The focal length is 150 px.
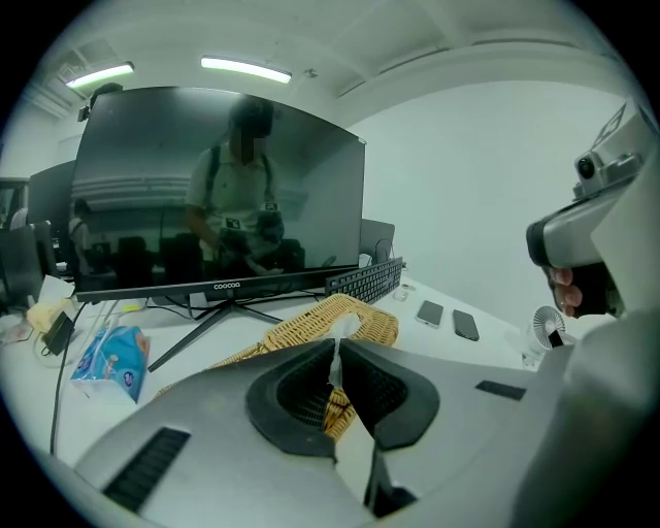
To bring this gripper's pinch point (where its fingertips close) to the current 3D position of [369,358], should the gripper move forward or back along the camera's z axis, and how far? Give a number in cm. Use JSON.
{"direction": "back", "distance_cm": 3.0}

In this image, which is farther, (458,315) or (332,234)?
(458,315)

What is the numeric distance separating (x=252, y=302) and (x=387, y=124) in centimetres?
227.8

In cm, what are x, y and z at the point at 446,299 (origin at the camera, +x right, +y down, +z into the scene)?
(47.2, 15.2, 55.0)

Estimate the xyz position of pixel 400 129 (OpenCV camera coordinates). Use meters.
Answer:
(0.765, -1.493, 1.329)

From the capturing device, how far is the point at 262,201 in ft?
0.809

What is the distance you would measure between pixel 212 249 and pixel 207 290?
0.070 metres

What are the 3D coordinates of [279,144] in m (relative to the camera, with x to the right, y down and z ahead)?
(-0.096, -0.218, 0.238)

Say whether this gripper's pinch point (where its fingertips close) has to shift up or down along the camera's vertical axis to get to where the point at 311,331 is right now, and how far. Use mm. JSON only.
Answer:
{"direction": "down", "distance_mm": 37}

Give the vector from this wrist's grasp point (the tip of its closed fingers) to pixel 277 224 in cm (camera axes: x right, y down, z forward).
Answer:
(-10.7, -12.5, 16.2)

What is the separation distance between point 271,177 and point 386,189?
163.1 cm

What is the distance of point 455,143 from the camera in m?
0.921

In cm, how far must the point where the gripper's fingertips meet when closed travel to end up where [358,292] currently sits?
28.2

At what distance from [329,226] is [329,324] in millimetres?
212

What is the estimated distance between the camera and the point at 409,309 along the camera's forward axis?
1.496ft

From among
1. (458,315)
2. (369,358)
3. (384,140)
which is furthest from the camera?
(384,140)

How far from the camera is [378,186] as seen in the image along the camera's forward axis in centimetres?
163.6

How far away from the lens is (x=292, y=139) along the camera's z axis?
0.248 m

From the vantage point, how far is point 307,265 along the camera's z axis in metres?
0.326

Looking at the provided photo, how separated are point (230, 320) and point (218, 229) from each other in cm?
20.0

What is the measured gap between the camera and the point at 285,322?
20.0 cm

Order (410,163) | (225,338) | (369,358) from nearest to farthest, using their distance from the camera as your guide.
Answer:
(369,358) < (225,338) < (410,163)

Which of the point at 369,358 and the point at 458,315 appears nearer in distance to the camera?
the point at 369,358

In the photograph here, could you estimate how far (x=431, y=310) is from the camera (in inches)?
17.16

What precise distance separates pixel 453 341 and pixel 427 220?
120.7 cm

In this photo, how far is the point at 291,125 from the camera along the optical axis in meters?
0.239

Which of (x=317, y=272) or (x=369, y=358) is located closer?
(x=369, y=358)
